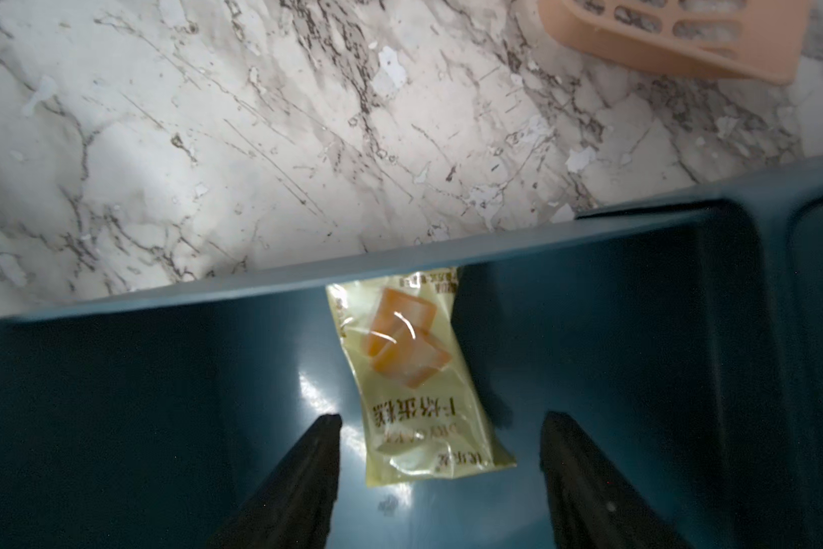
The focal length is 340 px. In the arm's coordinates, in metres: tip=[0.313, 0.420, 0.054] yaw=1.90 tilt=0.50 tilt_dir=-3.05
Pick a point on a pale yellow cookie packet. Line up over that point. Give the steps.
Pale yellow cookie packet: at (408, 364)
Going straight down, the gripper lands at: (430, 415)
Error right in the picture ≈ -0.007 m
Error up in the picture ≈ 0.016 m
Picture right, in the arm's axes = (cos(yaw), sin(yaw)) = (cos(1.90), sin(1.90)) = (-0.323, 0.946)
Picture up, in the arm's axes = (-sin(yaw), cos(yaw)) = (-0.946, -0.323)
Move = error right × picture right + error up × picture up = -0.007 × (-0.323, 0.946) + 0.016 × (-0.946, -0.323) = (-0.013, -0.012) m
Goal = tip + move = (0.313, 0.420) + (-0.013, -0.012) = (0.300, 0.408) m
Length of the move = √((-0.013)² + (-0.012)²) = 0.018 m
Already lined up (within 0.02 m)? 0.018 < 0.02, so yes
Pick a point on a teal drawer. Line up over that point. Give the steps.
Teal drawer: at (104, 390)
Going straight down, the gripper lands at: (430, 415)
Error right in the picture ≈ -0.081 m
Error up in the picture ≈ 0.017 m
Picture right, in the arm's axes = (cos(yaw), sin(yaw)) = (cos(1.90), sin(1.90)) = (-0.323, 0.946)
Picture up, in the arm's axes = (-sin(yaw), cos(yaw)) = (-0.946, -0.323)
Move = error right × picture right + error up × picture up = -0.081 × (-0.323, 0.946) + 0.017 × (-0.946, -0.323) = (0.010, -0.082) m
Goal = tip + move = (0.313, 0.420) + (0.010, -0.082) = (0.323, 0.338) m
Length of the move = √(0.010² + (-0.082)²) = 0.083 m
Already lined up (within 0.02 m)? 0.083 ≥ 0.02, so no
